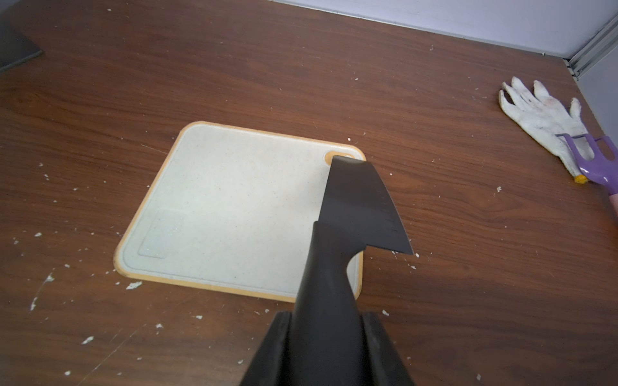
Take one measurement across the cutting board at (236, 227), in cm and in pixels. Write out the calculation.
Physical span ≈ 21.4 cm
Edge pixels: (226, 292), (252, 129)
Span in pixels = √((252 - 226)² + (292 - 129)²) = 165 px
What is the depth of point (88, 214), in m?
0.255
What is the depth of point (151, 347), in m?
0.202
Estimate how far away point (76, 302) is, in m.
0.214
